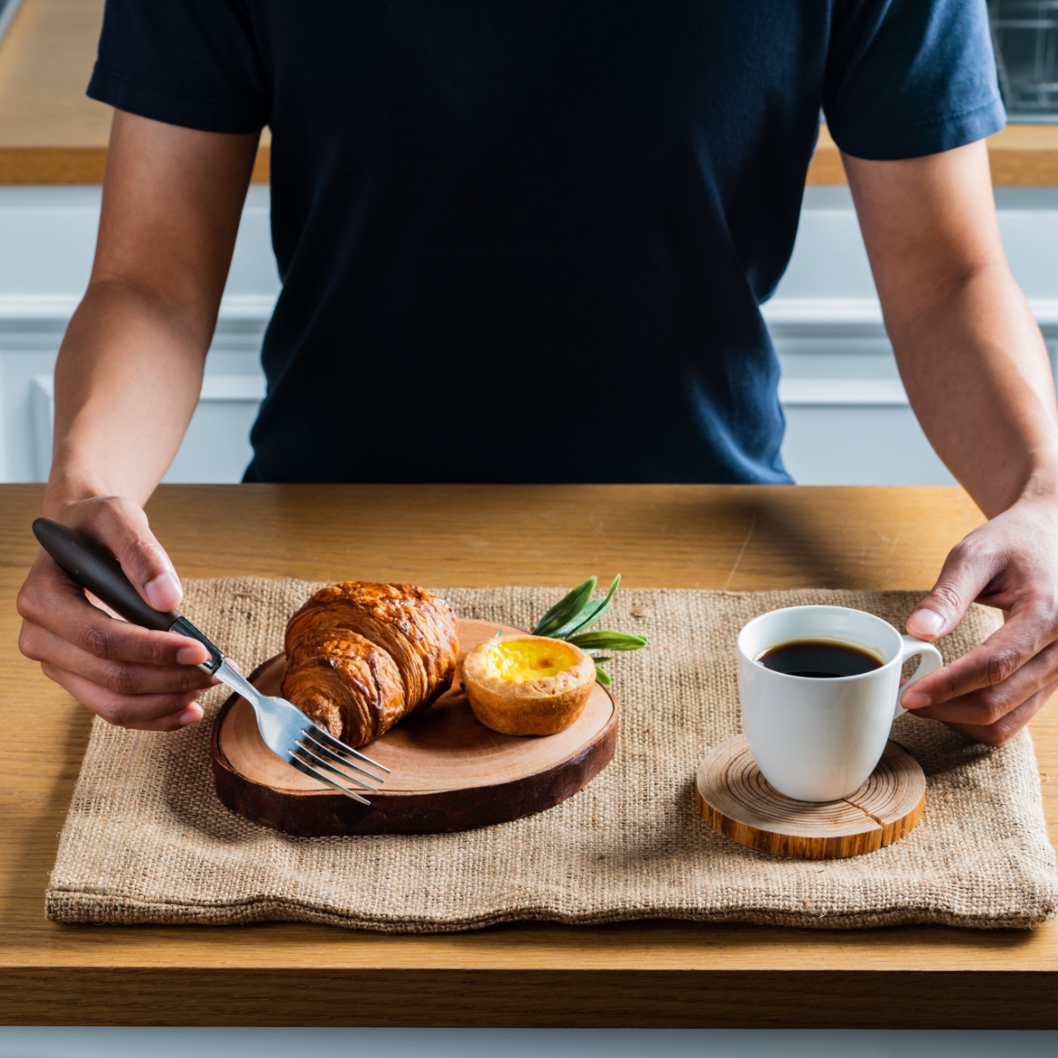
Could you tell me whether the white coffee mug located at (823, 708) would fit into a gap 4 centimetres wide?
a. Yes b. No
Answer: b. No
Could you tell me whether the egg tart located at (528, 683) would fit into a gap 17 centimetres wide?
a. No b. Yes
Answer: b. Yes
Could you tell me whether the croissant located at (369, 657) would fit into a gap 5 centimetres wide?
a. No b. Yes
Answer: a. No
